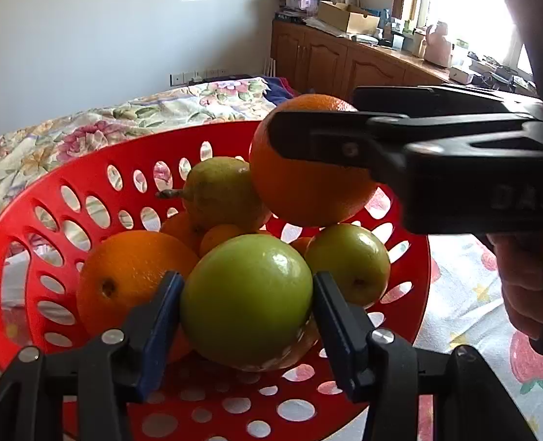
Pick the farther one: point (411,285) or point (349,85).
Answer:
point (349,85)
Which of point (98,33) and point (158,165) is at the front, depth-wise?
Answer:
point (158,165)
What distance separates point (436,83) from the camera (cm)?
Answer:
104.0
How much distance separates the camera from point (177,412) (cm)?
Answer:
12.0
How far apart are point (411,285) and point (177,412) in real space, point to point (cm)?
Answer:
13.7
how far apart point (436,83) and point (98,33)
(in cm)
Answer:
183.1
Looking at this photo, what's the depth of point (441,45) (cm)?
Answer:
112.6
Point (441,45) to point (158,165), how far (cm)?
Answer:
154.1
